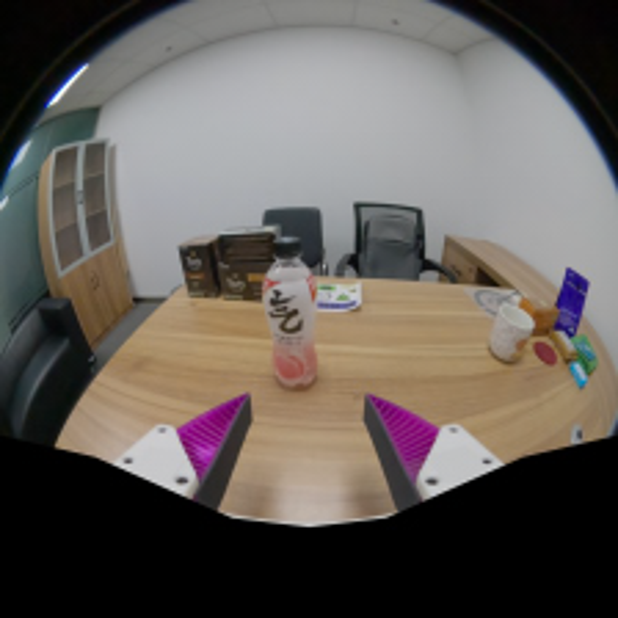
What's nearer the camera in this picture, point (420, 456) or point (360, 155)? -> Point (420, 456).
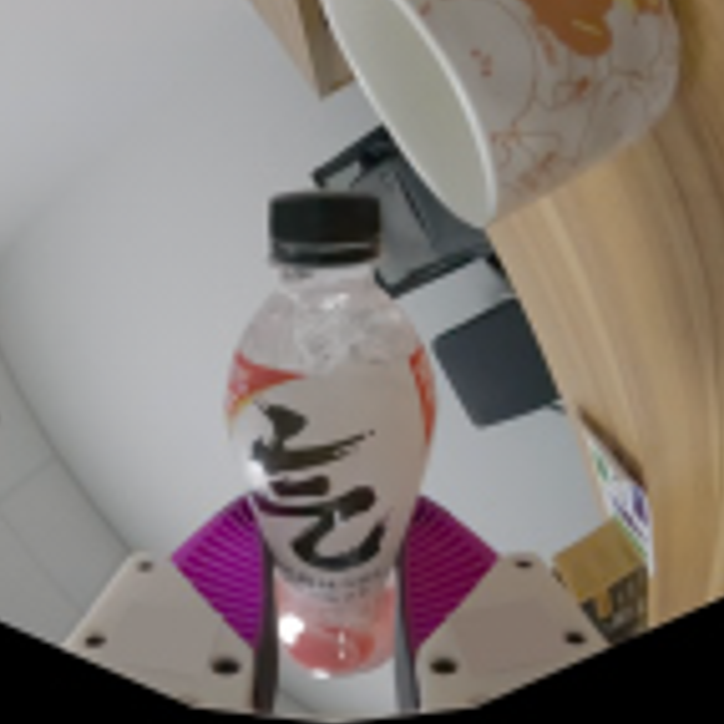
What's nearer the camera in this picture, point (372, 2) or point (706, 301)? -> Point (372, 2).
